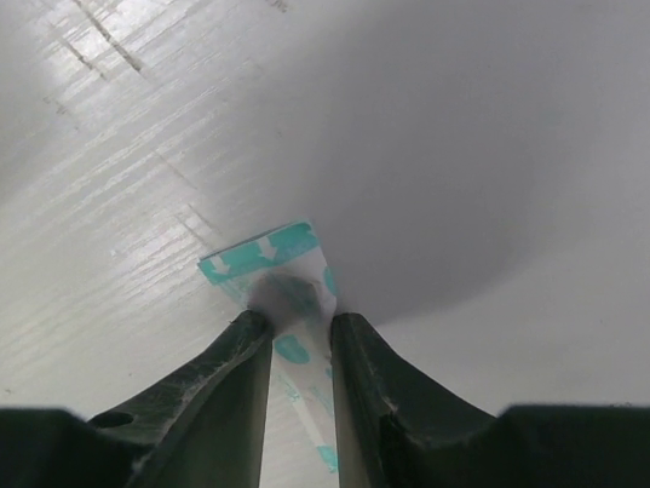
<question>depth of the small teal-and-white plaster strip located at [272, 257]
A) 1.9 inches
B) 5.6 inches
C) 3.3 inches</question>
<answer>B)</answer>
<question>i need the depth for the spot at pixel [38, 422]
A) 0.6 inches
B) 1.3 inches
C) 2.6 inches</question>
<answer>B)</answer>
<question>Estimate the camera's range to the spot at pixel [429, 193].
A) 10.0 inches
B) 5.4 inches</question>
<answer>B)</answer>
<question>From the camera's point of view, which is nearer: the spot at pixel [318, 236] or the spot at pixel [453, 9]?
A) the spot at pixel [318, 236]
B) the spot at pixel [453, 9]</question>
<answer>B)</answer>
<question>depth from camera for the spot at pixel [634, 23]
A) 2.3 inches
B) 4.7 inches</question>
<answer>B)</answer>
<question>Estimate the real-world distance between the spot at pixel [562, 248] and the small teal-and-white plaster strip located at [272, 257].
A) 6.4 inches
B) 3.2 inches
C) 13.0 inches
D) 1.6 inches</question>
<answer>B)</answer>
<question>Tell me: the spot at pixel [562, 248] or the spot at pixel [231, 75], which is nearer the camera?
A) the spot at pixel [562, 248]
B) the spot at pixel [231, 75]</question>
<answer>B)</answer>
